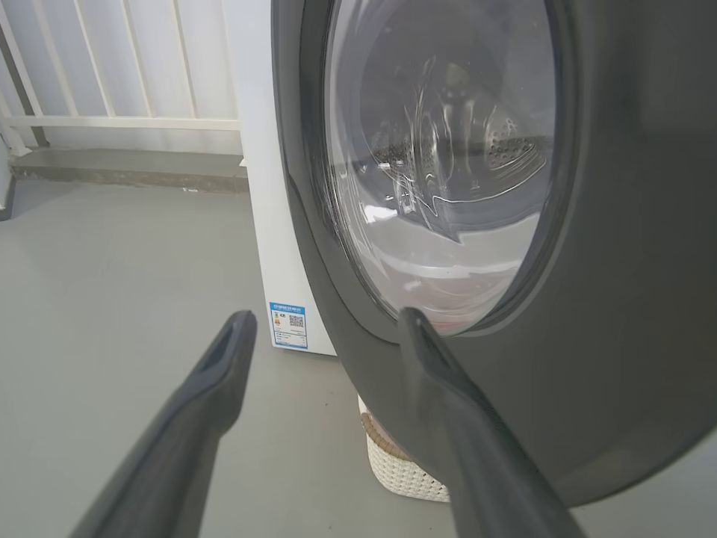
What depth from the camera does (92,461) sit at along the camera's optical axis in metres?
0.521

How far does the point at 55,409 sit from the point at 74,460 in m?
0.126

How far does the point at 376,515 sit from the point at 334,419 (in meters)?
0.153

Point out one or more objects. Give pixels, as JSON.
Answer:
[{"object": "white railing", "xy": [113, 122]}]

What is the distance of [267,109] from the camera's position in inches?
17.37

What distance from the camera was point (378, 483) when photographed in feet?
1.748

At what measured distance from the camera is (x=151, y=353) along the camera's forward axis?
0.703 metres

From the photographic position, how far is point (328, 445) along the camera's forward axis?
0.573 metres

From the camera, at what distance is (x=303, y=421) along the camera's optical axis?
605 millimetres

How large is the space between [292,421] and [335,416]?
0.073 m

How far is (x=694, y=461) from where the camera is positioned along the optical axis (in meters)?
0.559

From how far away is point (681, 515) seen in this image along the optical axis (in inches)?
19.78

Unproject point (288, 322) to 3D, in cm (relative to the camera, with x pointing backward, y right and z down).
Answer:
(-68.2, -13.2, 10.2)

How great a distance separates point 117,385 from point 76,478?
0.174m

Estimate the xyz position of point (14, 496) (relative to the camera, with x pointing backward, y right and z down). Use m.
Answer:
(-0.469, -0.498, 0.333)
